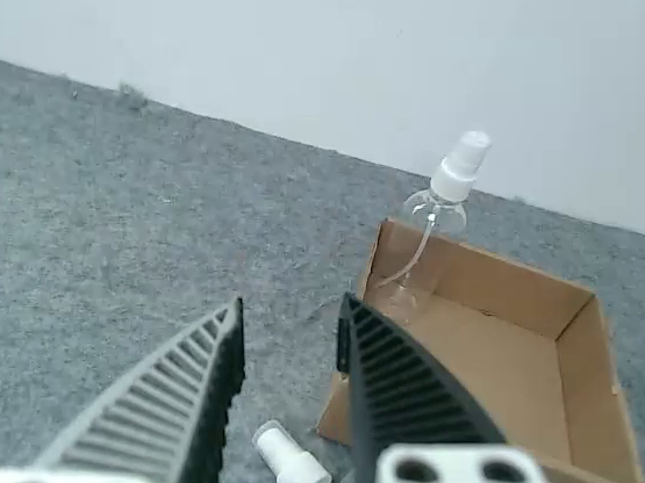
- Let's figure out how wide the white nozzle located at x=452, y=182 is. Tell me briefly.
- It's about 20 mm across.
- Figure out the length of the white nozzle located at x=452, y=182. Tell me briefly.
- About 49 mm, I think.
